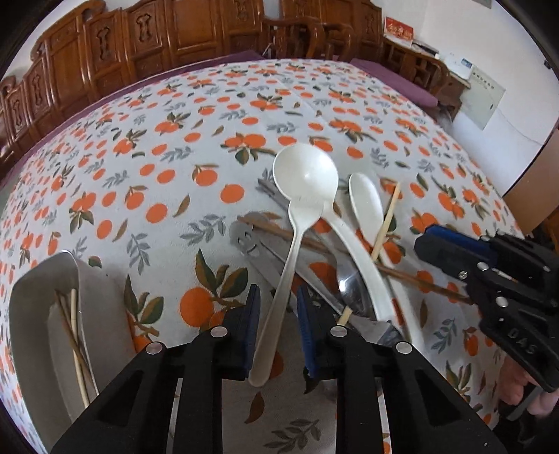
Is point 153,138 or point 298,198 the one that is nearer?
point 298,198

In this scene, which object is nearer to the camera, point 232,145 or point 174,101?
point 232,145

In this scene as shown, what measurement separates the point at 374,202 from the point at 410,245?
0.053 metres

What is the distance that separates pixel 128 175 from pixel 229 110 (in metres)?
0.160

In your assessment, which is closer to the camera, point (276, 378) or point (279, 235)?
point (276, 378)

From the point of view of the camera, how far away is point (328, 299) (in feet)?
0.459

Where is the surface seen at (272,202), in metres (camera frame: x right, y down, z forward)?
(-0.006, -0.029, 0.179)

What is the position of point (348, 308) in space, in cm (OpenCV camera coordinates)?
(4.4, 4.6, 12.8)

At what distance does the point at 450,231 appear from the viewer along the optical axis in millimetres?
115

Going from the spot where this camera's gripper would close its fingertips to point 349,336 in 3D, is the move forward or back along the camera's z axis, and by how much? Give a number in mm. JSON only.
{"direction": "back", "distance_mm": 56}

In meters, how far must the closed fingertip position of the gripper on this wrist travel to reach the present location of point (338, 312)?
0.043

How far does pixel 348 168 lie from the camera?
8.14 inches

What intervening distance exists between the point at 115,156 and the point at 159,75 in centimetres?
83.8

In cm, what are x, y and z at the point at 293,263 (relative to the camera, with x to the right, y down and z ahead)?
(0.9, 1.7, 13.9)

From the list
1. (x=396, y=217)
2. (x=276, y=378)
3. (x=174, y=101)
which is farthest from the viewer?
(x=174, y=101)

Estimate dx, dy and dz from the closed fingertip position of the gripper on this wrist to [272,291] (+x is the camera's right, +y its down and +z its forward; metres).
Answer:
(-0.004, 0.002, 0.012)

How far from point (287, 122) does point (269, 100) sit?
0.071m

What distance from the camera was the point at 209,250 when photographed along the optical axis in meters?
0.154

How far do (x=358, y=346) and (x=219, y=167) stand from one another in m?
0.190

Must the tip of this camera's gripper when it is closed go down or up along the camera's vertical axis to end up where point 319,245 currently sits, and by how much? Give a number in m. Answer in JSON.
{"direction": "up", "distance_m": 0.029}

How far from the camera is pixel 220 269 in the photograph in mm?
148

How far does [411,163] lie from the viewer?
0.227 metres

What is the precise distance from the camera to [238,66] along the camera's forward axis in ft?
1.217

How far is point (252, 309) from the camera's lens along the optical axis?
0.324 feet

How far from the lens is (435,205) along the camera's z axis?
19.5cm

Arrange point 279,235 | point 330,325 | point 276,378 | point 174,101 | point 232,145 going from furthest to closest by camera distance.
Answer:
point 174,101
point 232,145
point 279,235
point 276,378
point 330,325

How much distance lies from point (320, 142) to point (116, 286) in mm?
246
